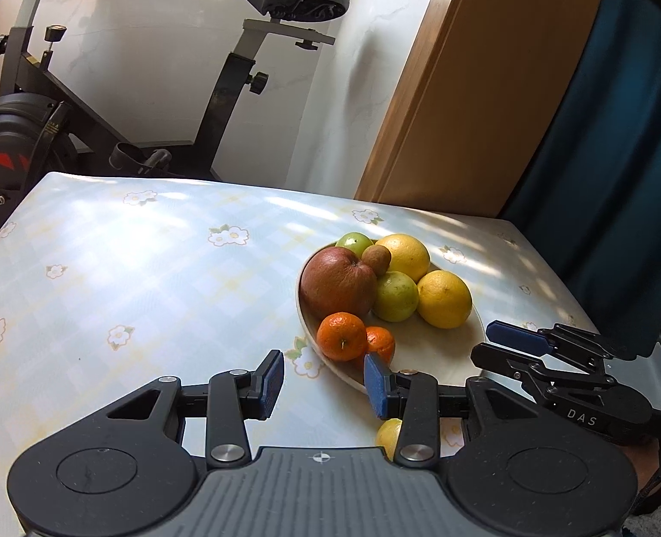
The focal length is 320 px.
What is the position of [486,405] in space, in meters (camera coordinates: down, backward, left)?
(0.038, -0.076, -0.044)

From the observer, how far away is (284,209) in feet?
1.318

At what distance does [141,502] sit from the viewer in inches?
1.50

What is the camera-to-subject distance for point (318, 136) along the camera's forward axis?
0.815m

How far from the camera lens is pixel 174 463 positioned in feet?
0.166

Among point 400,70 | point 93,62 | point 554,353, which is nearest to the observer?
point 554,353

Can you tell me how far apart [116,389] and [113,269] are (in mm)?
126

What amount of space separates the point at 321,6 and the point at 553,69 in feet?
1.493

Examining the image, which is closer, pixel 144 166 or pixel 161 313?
pixel 161 313

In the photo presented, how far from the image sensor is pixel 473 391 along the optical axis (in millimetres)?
86

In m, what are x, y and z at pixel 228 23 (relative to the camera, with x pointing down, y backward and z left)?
(-0.703, -0.683, 0.283)

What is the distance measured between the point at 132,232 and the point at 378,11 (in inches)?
24.48

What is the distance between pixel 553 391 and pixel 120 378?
0.291 meters

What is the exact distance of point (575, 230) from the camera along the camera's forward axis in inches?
20.74

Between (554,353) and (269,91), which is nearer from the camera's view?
(554,353)

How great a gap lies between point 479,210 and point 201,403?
64.4 centimetres

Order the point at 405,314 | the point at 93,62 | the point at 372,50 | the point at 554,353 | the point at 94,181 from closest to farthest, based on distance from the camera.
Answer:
the point at 554,353, the point at 405,314, the point at 94,181, the point at 372,50, the point at 93,62

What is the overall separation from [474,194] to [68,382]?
66.1 centimetres

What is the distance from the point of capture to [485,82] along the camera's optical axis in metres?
0.398

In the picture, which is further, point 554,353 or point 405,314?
point 405,314

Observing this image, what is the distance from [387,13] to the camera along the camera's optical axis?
18.59 inches

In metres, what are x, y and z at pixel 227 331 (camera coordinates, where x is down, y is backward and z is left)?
(0.051, -0.250, 0.084)

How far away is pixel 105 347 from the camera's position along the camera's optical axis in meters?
0.201
